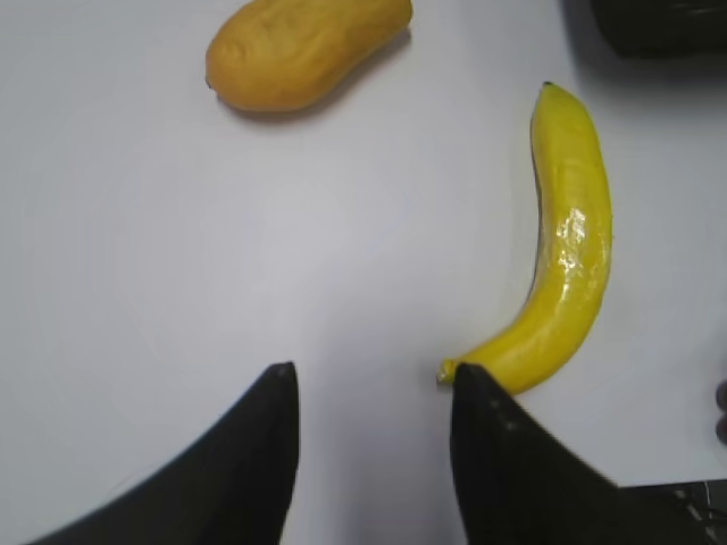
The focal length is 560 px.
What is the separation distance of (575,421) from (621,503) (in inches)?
10.12

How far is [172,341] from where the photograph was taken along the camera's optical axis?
0.28 m

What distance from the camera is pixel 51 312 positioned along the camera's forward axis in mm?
279

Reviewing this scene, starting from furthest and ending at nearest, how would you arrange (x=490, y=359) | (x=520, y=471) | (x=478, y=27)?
(x=478, y=27), (x=490, y=359), (x=520, y=471)

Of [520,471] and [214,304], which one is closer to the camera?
[520,471]

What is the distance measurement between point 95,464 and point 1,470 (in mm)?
43

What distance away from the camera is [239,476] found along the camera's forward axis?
2.99 inches

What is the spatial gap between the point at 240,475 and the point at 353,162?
0.25m

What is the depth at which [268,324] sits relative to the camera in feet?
0.96

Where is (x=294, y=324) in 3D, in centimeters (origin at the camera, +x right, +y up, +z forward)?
(-3.6, -3.7, 29.3)

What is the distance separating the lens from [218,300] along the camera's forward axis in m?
0.29

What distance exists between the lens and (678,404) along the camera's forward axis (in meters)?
0.31

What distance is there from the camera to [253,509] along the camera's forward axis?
8.1 cm

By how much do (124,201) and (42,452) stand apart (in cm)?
12.8

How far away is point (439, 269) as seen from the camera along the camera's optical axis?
12.08 inches

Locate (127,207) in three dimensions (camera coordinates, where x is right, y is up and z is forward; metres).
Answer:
(-0.122, 0.024, 0.291)

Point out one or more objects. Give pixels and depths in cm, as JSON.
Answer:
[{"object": "orange-yellow fruit", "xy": [304, 51], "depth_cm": 26.9}, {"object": "counter", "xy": [170, 250], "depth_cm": 29.0}, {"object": "banana", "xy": [568, 250], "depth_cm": 28.7}]

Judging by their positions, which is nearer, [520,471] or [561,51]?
[520,471]
